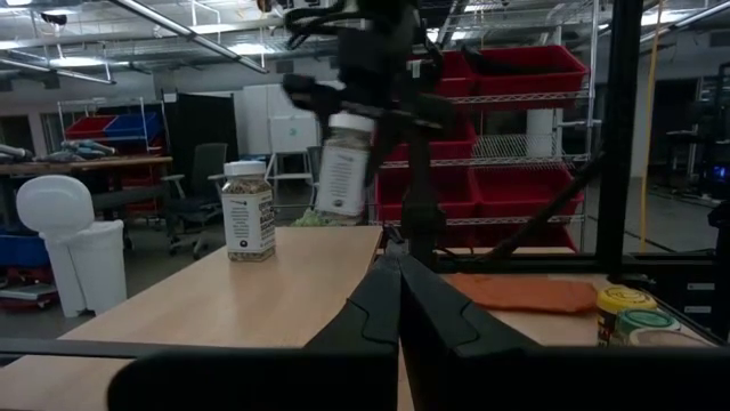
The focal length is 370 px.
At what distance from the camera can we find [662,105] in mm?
4875

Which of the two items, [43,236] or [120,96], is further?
[120,96]

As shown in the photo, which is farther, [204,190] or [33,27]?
[33,27]

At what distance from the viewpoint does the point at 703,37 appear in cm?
466.4

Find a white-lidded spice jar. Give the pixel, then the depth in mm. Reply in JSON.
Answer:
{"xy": [341, 171], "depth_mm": 362}

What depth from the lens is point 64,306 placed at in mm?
2360

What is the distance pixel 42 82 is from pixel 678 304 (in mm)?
6734

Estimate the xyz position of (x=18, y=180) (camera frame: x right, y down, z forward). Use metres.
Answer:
(-2.565, -0.204, 2.687)

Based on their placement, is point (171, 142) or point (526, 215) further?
point (171, 142)

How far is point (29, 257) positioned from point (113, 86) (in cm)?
327.1

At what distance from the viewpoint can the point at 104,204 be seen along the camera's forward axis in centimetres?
306.9

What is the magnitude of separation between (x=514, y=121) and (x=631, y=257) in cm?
176.6

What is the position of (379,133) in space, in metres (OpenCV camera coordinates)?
(0.012, -0.075, 0.369)

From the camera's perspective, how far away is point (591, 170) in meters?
0.70

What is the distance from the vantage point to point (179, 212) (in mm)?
3653

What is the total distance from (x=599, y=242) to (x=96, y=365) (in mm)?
793

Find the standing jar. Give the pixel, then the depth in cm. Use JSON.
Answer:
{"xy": [248, 210], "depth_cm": 39.3}

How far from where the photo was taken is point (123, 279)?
2.52m

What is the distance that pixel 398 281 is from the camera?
8.7 cm
